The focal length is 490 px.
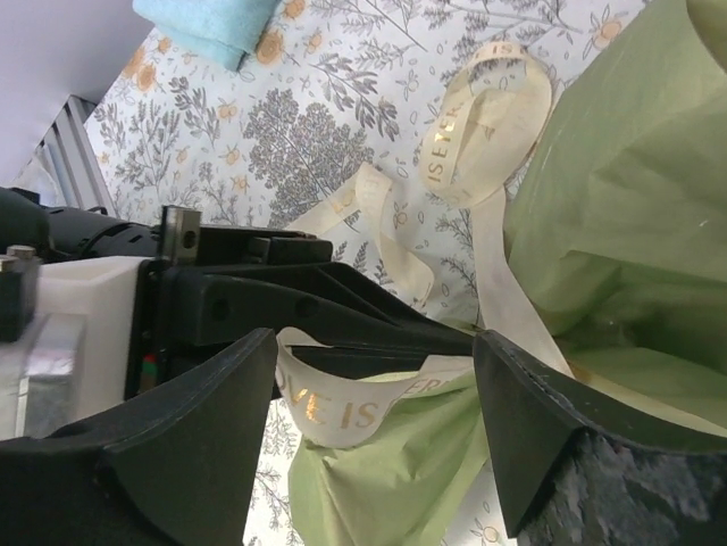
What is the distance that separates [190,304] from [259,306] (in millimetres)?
23

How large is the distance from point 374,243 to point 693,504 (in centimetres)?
29.4

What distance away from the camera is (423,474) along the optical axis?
0.245m

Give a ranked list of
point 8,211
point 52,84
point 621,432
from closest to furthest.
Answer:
point 621,432
point 8,211
point 52,84

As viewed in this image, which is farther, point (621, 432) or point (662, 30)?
point (662, 30)

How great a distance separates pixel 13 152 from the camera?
2.002 ft

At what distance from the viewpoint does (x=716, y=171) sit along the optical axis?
0.495ft

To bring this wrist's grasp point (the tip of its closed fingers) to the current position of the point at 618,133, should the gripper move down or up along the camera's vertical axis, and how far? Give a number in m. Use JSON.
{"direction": "up", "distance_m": 0.068}

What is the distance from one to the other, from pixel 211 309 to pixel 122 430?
0.275 feet

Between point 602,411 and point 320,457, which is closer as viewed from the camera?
point 602,411

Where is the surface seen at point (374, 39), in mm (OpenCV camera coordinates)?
(8, -173, 365)

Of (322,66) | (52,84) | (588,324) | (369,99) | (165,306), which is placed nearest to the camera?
(165,306)

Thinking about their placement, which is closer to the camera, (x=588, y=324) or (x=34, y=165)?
(x=588, y=324)

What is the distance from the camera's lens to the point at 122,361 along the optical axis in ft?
0.502

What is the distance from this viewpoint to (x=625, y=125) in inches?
6.41

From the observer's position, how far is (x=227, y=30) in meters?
0.412

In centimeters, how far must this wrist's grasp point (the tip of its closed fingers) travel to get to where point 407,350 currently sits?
5.2

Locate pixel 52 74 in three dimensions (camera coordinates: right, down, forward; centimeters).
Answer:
(-35.1, -22.4, 56.3)

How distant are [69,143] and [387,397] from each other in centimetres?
55.1

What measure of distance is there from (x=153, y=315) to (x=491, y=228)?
19.5cm

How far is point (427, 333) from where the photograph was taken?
20.1 cm

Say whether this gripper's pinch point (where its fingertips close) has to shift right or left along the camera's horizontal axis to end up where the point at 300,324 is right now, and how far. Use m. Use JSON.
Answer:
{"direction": "left", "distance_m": 0.026}

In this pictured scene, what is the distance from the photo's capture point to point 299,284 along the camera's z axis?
0.204m

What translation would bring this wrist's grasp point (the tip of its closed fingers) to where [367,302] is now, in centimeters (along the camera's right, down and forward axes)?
(-0.1, -0.7, 7.9)

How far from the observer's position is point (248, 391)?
120 millimetres

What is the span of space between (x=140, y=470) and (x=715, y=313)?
0.735 ft

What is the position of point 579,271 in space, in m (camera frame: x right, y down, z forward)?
(0.087, -0.001, 0.195)
